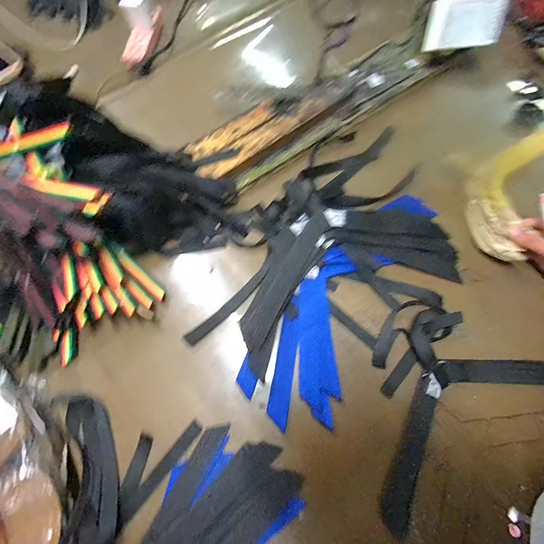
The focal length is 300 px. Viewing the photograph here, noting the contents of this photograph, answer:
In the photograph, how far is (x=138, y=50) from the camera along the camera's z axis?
0.574m

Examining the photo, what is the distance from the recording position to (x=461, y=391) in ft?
1.194

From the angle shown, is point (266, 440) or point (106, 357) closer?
point (266, 440)

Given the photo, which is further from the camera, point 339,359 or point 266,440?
point 339,359

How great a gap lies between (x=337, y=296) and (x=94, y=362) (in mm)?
335

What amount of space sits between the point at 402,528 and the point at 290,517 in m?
0.122

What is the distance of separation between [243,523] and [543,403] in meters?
0.386

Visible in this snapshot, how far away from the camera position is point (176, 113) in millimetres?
969

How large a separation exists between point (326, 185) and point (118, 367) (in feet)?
1.309

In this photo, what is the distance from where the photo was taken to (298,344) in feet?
1.267

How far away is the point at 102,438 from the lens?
0.347 m

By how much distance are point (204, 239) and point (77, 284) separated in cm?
17.6

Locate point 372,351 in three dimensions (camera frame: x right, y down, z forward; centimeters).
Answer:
(13.2, 10.6, 38.7)

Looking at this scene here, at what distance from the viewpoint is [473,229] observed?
445 mm

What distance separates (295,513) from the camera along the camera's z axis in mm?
325

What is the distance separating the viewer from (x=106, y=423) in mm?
355

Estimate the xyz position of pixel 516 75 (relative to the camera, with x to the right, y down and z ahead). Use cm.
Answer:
(48.2, -38.6, 60.1)

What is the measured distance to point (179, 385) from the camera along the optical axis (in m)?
0.374

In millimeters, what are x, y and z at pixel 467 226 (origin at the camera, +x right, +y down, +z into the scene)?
(296, -68, 453)

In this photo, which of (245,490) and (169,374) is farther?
(169,374)

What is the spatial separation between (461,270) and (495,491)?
0.271 m
